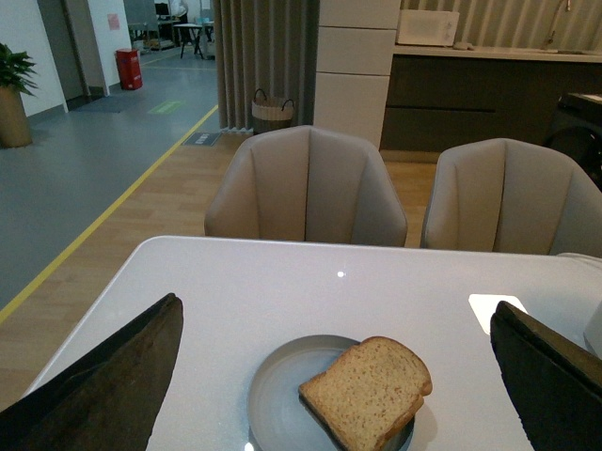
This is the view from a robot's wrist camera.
In 3D, how far are the fingertips from the plate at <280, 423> in centimeters? Round it. Reply in plain English.
Answer:
Measured from the fingertips, the plate is 40 cm away.
The bread at <367, 396> on the left side of the tool? (yes/no)
Answer:
No
In the camera's picture, would you move the gripper up or down to point at the bread at <367, 396>? Reply in plain English.
Answer:
Pointing the TCP at the bread at <367, 396> means moving it in the image down.
Along the gripper's forward direction, how far do the fingertips have left to the bread at <367, 396> in centimeters? Round it. Reply in plain English.
Answer:
Looking down the gripper's axis, the fingertips are behind the bread at <367, 396> by 20 cm.
